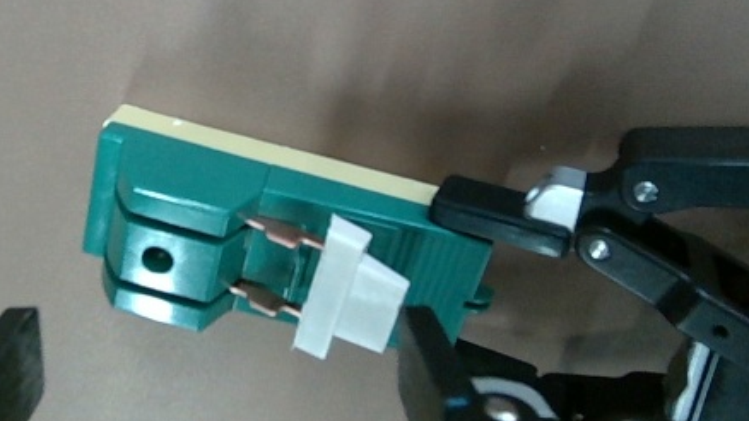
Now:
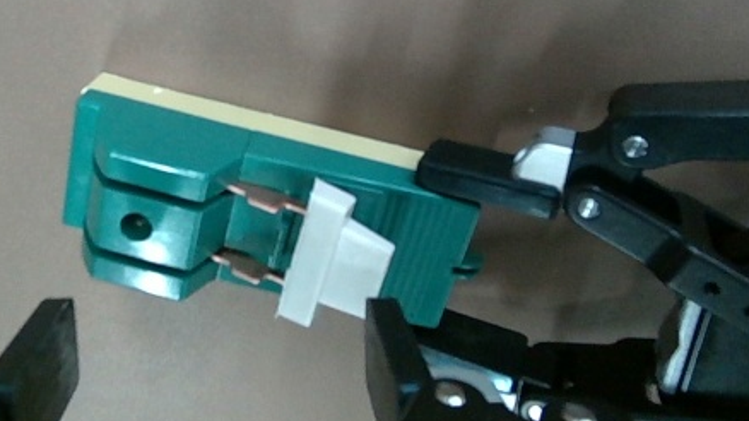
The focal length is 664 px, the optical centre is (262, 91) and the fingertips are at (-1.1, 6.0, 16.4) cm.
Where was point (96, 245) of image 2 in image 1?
[117, 276]
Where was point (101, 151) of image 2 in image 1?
[124, 185]
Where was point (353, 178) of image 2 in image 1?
[368, 214]
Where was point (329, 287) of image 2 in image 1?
[344, 321]
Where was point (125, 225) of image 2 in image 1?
[147, 257]
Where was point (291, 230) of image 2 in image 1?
[308, 264]
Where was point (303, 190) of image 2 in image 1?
[320, 225]
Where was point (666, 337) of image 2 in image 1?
[674, 376]
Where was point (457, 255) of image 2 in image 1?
[469, 290]
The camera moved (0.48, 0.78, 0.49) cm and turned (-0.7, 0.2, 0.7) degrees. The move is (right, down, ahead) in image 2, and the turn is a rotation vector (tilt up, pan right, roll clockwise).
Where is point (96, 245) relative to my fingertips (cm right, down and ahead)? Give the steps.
Match in image 1: (117, 276)
Lens distortion: small
With the camera's turn undone = (117, 276) rotated by (0.7, -0.2, -0.7) degrees = (117, 269)
Shift in y = 269 - 245 = 24 px
Pixels from centre = 269 - 91 = 178 px
Depth = (focal length * move down - pixels from centre * move ahead) / shift = (664 * 0.78 - 178 * 0.49) / 24 = (517.92 - 87.22) / 24 = 430.7 / 24 = 17.9 cm
Right of the camera = (x - centre x) * depth / focal length = (96 - 262) * 17.9 / 664 = -4.5 cm
Down from the camera = (y - centre y) * depth / focal length = (245 - 91) * 17.9 / 664 = 4.2 cm
From the fingertips = (right, down, depth) - fingertips = (-4.5, 4.2, 17.9) - (-1.1, 6.0, 16.4) = (-3.4, -1.8, 1.5) cm
Between the fingers? no
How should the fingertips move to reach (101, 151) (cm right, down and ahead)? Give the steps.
Match in image 1: (124, 185)
Lens distortion: small
With the camera's turn undone = (124, 185) rotated by (0.7, -0.2, -0.7) degrees = (123, 178)
Shift in y = 178 - 151 = 27 px
Pixels from centre = 178 - 91 = 87 px
Depth = (focal length * move down - pixels from centre * move ahead) / shift = (664 * 0.78 - 87 * 0.49) / 27 = (517.92 - 42.63) / 27 = 475.29 / 27 = 17.6 cm
Right of the camera = (x - centre x) * depth / focal length = (101 - 262) * 17.6 / 664 = -4.3 cm
Down from the camera = (y - centre y) * depth / focal length = (151 - 91) * 17.6 / 664 = 1.6 cm
From the fingertips = (right, down, depth) - fingertips = (-4.3, 1.6, 17.6) - (-1.1, 6.0, 16.4) = (-3.2, -4.4, 1.2) cm
Between the fingers? no
